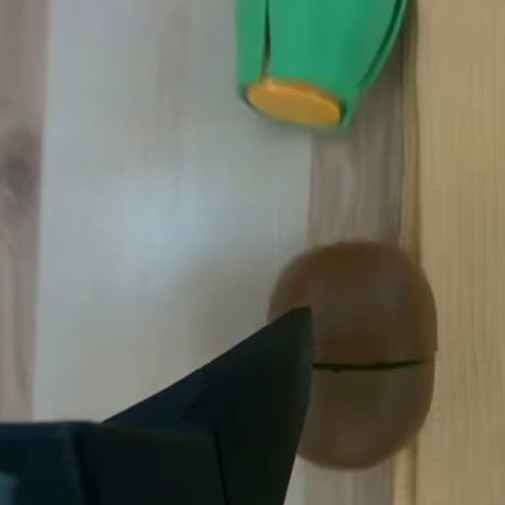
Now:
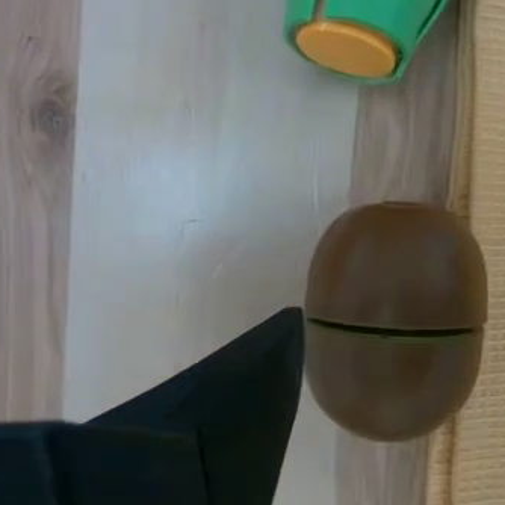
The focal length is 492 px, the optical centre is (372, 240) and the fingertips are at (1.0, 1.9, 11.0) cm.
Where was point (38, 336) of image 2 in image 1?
[6, 382]
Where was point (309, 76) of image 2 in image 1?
[264, 127]
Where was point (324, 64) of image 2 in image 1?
[276, 118]
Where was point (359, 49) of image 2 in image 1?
[306, 105]
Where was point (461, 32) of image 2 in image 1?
[404, 86]
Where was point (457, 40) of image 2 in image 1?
[401, 92]
